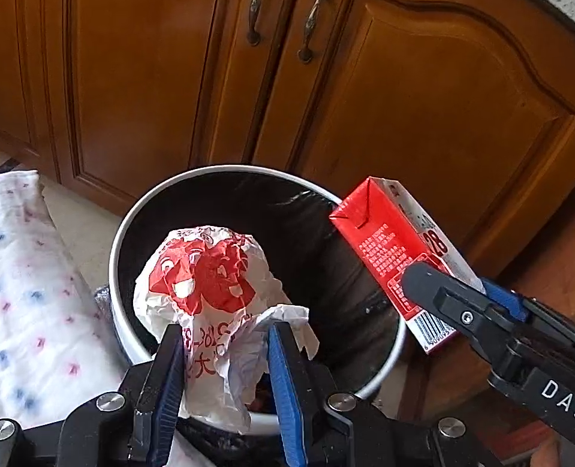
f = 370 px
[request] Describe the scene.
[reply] A crumpled red and white wrapper is held by dark gripper fingers over a round bin with a black inside and a pale rim. A red and white box is at the right, next to a black gripper part. Brown wooden cabinet doors are behind, and a white cloth with small colored spots is on the left.
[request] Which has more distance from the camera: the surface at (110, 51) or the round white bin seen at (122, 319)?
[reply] the surface at (110, 51)
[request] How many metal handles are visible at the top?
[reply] Two handles.
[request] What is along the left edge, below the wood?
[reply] It is a white cloth with small pink and bluish spots.
